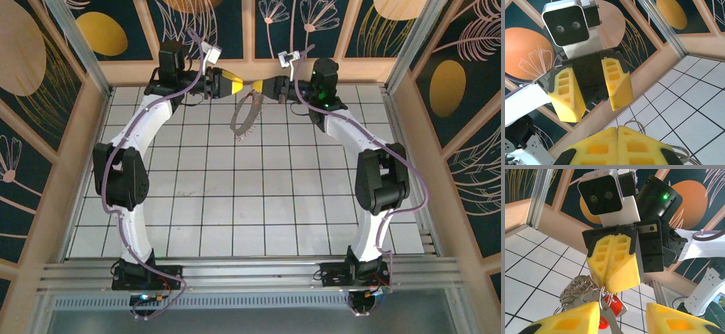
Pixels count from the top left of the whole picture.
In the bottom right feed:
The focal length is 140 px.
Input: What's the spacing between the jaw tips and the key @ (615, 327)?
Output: 0.037 metres
